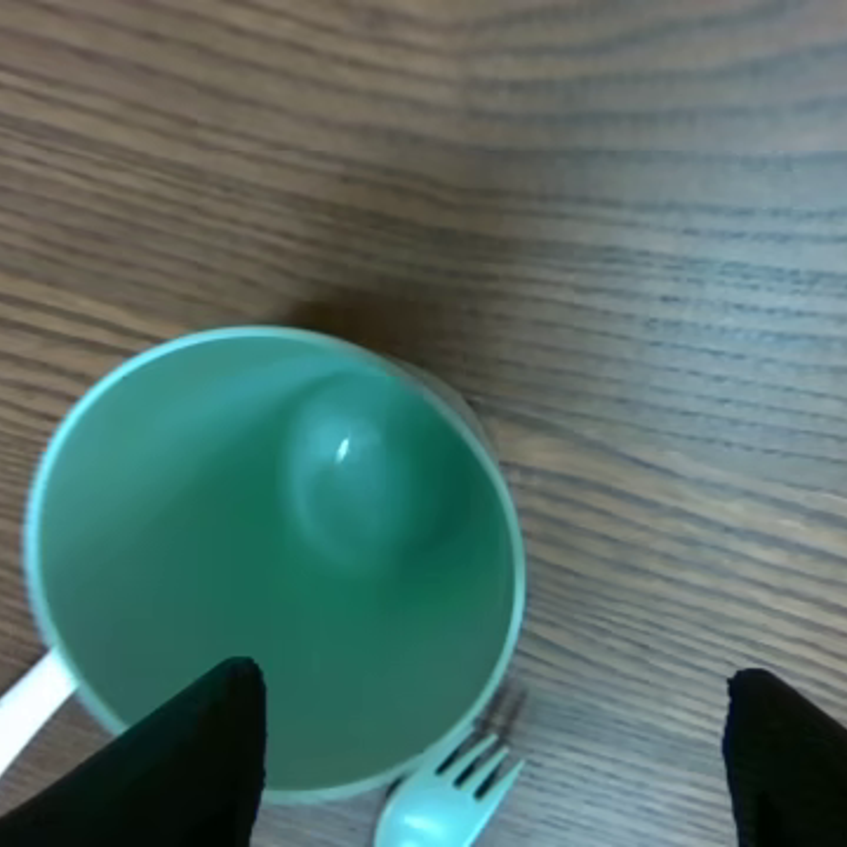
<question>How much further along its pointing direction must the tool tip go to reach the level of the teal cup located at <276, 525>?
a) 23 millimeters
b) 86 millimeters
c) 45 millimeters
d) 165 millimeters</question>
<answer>b)</answer>
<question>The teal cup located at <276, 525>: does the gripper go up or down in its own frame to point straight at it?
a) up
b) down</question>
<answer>b)</answer>
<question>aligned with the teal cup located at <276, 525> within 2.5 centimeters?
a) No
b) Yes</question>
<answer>a)</answer>
